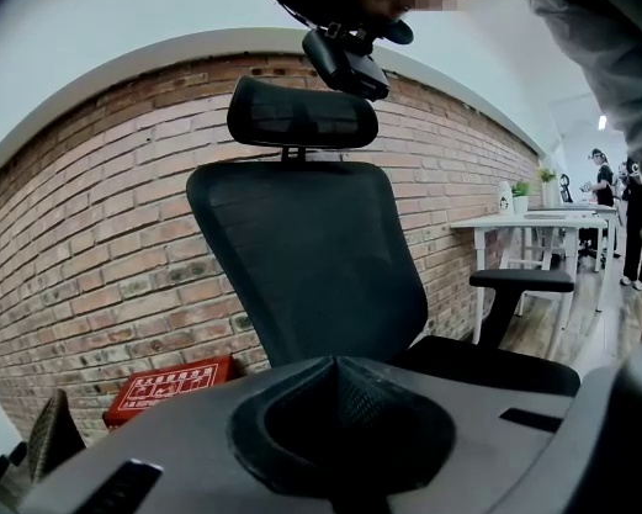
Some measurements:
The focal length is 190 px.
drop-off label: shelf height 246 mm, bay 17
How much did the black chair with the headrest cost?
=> The photo doesn't show the chair's price, so I can't tell.
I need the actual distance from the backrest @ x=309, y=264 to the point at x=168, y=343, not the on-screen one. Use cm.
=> 53 cm
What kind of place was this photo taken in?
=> It is an indoor room that looks like an office or workspace.
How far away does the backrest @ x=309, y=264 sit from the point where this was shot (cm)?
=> 39 cm
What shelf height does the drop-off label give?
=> 246 mm
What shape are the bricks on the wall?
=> Rectangular blocks
